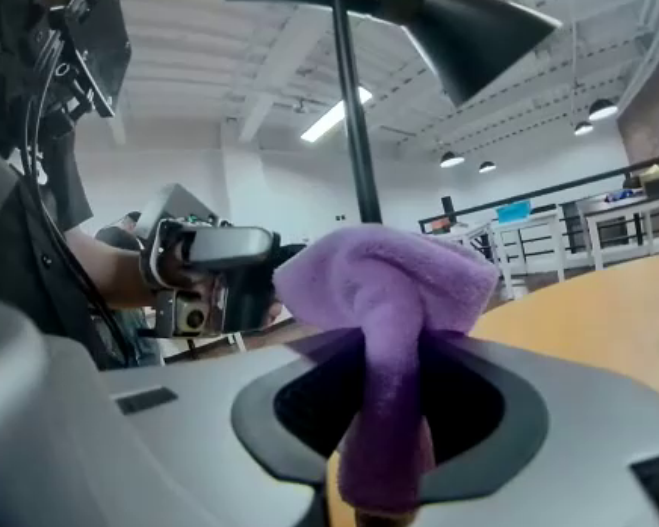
Query: Depth estimate for the spot at [337, 187], please.
Result: Its depth is about 4.05 metres.
Query: Can you tell how far the spot at [463, 118] is from the camera?
Result: Somewhere near 3.28 metres.
Query: What distance is the spot at [555, 104] from the camera at?
Result: 2.49 metres from the camera.
Query: Tell me which of the spot at [293, 130] and the spot at [232, 348] is more distant from the lens.
Result: The more distant is the spot at [293, 130].
Query: How far back from the spot at [310, 91] is the spot at [537, 127] along the optical axis?
Result: 0.55 metres, approximately.
